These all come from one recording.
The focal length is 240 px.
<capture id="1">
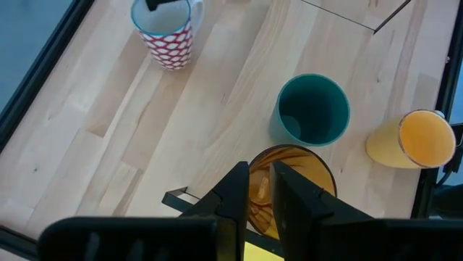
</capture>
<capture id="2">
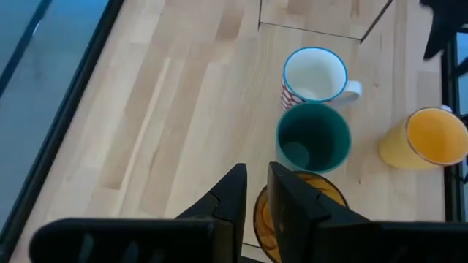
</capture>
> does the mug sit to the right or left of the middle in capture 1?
right
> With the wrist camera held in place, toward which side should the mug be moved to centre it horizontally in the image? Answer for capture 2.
left
